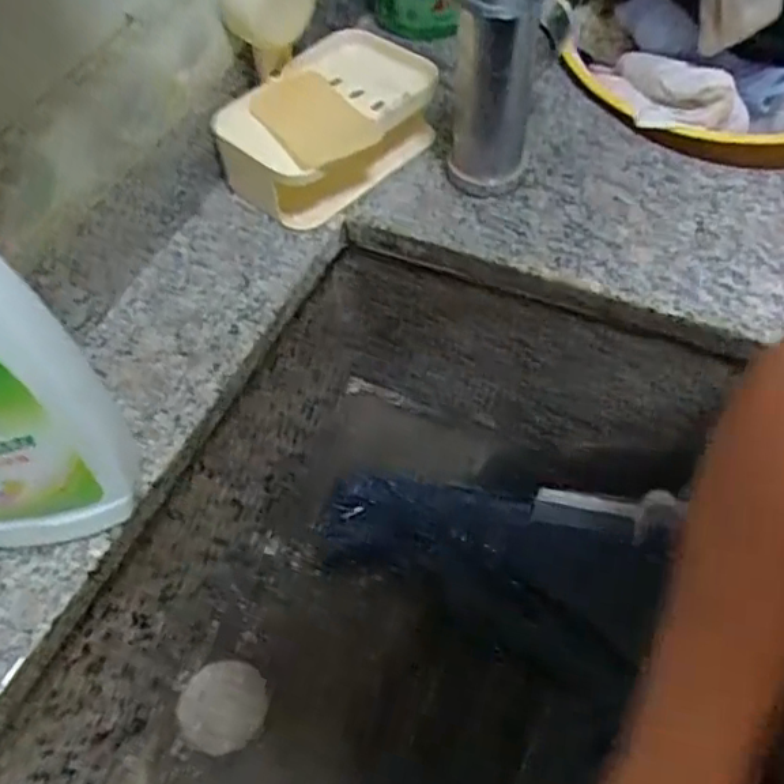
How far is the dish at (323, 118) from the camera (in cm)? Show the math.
Edges: (237, 195), (429, 59)
Real size ≈ 15.1 cm
Apparent size = √((429 − 237)² + (195 − 59)²) = 235 px
Focal length ≈ 790 px
Distance = focal length × real size / apparent size = 790 × 15.1 / 235 = 50.8 cm
